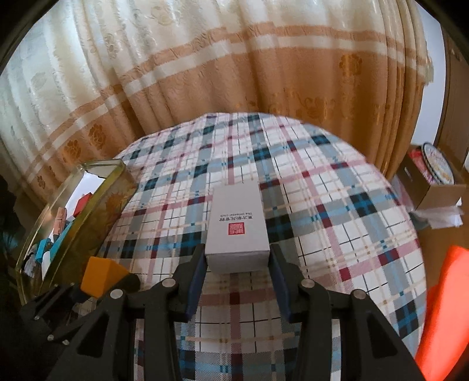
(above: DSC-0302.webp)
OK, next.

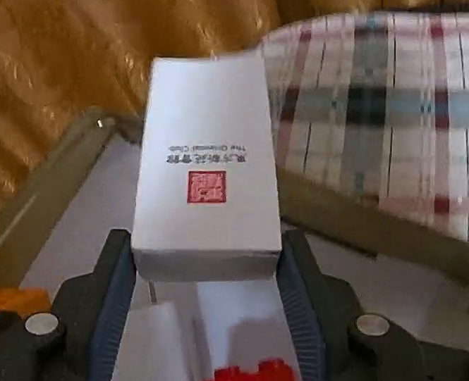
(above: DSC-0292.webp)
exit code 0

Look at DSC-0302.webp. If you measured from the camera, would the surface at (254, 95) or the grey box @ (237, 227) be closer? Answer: grey box @ (237, 227)
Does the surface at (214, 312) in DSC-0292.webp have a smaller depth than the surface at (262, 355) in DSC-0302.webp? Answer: No
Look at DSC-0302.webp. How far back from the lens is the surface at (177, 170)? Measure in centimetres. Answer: 24.9
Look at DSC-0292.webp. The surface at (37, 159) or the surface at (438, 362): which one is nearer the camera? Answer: surface at (438, 362)
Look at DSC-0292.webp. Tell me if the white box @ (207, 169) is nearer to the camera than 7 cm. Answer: No
